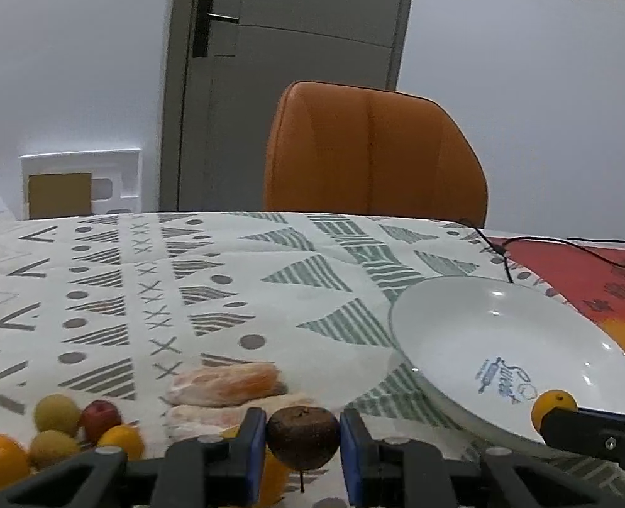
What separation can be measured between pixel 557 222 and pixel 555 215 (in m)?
0.02

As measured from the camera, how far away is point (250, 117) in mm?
1665

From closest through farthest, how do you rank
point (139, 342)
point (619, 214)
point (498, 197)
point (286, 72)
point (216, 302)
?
point (139, 342), point (216, 302), point (619, 214), point (498, 197), point (286, 72)

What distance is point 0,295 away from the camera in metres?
0.33

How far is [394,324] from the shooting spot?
30.3 centimetres

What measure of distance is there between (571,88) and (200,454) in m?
1.20

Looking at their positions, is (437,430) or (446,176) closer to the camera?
(437,430)

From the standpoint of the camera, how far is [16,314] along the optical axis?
30.5 cm

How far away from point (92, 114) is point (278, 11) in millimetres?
747

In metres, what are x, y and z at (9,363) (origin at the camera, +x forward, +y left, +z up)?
(0.249, 0.195, -0.065)

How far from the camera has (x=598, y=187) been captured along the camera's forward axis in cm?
93.5

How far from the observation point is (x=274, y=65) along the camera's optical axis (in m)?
1.61

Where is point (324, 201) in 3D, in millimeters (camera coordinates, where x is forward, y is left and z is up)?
(799, -21, 90)

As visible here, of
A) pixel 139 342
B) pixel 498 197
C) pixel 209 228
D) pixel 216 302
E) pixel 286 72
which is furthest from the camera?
pixel 286 72

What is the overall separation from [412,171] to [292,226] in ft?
1.45

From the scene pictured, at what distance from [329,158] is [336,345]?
53.2cm

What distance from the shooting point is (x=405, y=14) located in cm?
165.7

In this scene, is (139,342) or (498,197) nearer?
(139,342)

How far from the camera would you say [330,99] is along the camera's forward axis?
817 millimetres

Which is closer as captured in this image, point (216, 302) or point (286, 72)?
point (216, 302)

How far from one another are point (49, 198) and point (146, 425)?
152.0cm

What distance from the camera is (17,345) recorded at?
0.27 m

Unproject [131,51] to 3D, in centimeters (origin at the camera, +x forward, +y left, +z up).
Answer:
(142.9, 61.6, 71.7)
